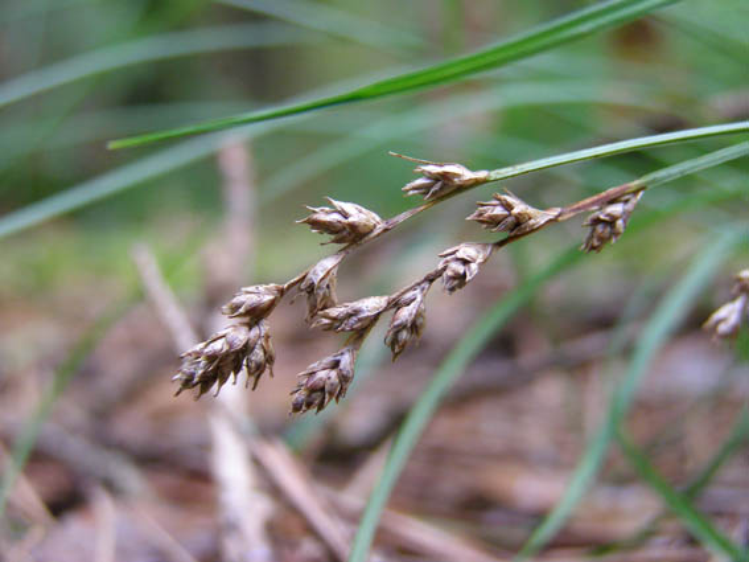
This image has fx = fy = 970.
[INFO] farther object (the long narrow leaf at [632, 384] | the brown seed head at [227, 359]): long narrow leaf
